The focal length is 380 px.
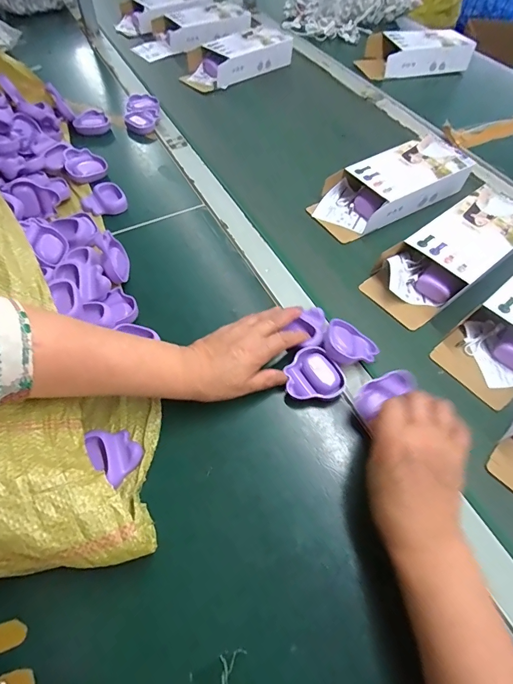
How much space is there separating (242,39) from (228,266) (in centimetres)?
60.2

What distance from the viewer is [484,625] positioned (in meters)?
0.252

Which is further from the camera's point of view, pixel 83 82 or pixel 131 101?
pixel 83 82

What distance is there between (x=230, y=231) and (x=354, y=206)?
0.195 meters

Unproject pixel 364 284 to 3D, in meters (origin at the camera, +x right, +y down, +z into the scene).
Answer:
(0.143, -0.077, 0.505)

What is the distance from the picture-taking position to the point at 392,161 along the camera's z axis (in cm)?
57.2

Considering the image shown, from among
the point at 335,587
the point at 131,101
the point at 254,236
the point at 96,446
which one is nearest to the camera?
the point at 335,587

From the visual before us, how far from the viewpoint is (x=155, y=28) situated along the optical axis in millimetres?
894

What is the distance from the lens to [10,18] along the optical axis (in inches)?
36.88

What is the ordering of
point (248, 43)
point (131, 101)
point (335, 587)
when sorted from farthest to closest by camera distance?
point (248, 43) → point (131, 101) → point (335, 587)

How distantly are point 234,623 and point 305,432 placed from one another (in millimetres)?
175

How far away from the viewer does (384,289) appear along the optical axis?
1.647 feet

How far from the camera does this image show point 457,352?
1.466 feet

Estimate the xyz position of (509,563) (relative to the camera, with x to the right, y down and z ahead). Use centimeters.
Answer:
(30.8, 27.1, 46.3)

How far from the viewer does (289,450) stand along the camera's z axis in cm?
38.7

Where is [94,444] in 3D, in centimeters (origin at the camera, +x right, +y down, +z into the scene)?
(-16.0, 10.1, 37.4)

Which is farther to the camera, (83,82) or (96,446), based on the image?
(83,82)

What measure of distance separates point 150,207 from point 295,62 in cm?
55.2

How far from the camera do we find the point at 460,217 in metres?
0.500

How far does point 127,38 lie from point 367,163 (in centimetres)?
76.1

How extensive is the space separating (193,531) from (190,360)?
162 millimetres

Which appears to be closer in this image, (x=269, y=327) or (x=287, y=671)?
(x=287, y=671)

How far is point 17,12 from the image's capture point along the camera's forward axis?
93.6 centimetres
